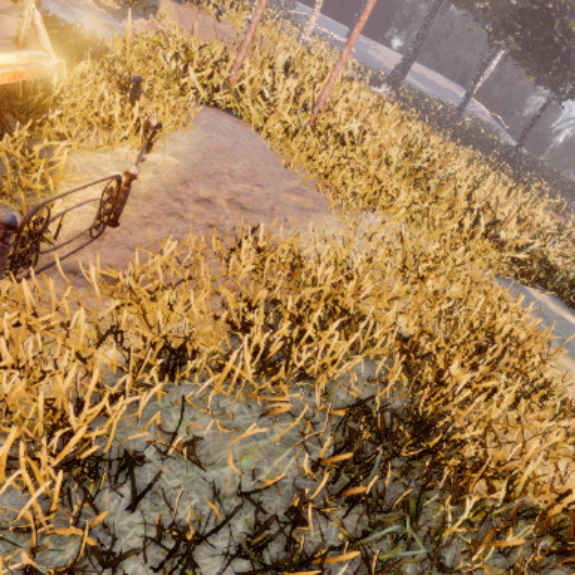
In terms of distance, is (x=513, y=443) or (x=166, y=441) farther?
(x=513, y=443)

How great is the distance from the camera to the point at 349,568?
2868 millimetres

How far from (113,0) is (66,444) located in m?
21.5

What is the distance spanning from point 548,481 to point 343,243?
12.9ft

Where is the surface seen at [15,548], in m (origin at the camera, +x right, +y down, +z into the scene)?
(-1.53, 1.50, 2.78)

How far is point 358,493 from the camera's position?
316cm

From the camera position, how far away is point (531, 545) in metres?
3.21

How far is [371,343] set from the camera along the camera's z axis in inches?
192

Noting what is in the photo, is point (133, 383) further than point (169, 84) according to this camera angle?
No

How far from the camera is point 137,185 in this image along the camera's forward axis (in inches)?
259

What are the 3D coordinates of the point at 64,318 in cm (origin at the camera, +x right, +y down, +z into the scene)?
(-192, 30, 445)

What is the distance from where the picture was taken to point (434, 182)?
12168mm

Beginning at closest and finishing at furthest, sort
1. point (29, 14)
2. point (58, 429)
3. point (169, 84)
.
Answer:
point (58, 429) → point (29, 14) → point (169, 84)

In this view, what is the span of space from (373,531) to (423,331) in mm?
2787

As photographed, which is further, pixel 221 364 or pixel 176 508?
pixel 221 364

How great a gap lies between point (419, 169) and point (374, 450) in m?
9.16

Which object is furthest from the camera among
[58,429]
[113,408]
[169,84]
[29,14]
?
[169,84]

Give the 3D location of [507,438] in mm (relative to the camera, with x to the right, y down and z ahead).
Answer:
(2077, 1430, 4164)

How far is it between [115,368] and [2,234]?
126 cm

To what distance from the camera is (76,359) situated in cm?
403

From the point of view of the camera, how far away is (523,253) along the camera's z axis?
425 inches

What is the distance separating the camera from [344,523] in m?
3.12

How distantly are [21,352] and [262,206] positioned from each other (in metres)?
4.11
